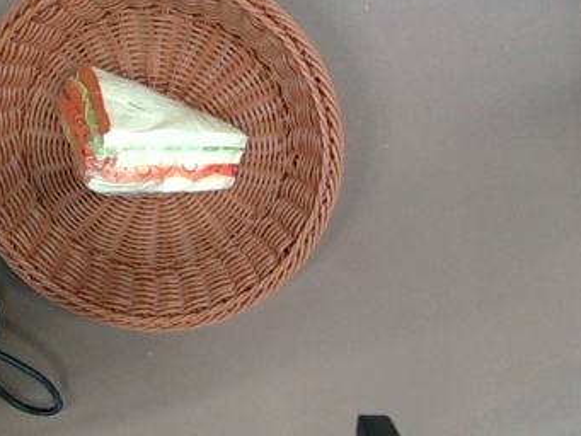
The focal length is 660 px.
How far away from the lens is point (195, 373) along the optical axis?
61.9 centimetres

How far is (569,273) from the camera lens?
0.624m

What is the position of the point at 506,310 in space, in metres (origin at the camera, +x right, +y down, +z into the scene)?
(0.195, 0.085, 0.630)

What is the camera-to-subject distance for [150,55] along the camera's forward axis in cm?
50.2

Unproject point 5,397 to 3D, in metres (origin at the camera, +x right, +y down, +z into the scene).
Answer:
(-0.269, 0.170, 0.599)

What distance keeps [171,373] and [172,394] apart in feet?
0.074

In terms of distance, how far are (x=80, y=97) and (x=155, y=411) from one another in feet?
1.056

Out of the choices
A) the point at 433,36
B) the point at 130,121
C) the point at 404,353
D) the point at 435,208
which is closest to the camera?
the point at 130,121

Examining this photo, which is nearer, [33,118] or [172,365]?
[33,118]

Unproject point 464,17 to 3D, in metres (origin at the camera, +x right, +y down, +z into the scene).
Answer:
(0.135, -0.158, 0.538)

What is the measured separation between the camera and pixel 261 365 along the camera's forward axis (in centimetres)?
62.3

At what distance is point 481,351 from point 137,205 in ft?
1.142

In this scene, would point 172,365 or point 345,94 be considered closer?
point 345,94

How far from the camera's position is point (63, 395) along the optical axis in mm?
612

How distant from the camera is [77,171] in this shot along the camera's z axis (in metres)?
0.524

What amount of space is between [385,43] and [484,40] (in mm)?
79

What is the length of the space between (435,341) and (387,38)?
0.923 feet

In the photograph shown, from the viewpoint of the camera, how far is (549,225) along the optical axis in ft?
1.988

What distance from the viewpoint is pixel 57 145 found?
0.519 meters

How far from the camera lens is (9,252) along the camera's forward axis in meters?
0.503

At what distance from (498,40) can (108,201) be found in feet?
1.122

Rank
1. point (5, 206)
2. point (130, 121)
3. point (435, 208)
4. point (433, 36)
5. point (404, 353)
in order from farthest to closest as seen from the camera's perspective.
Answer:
point (404, 353) > point (435, 208) > point (433, 36) > point (5, 206) > point (130, 121)

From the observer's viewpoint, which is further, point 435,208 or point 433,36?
point 435,208
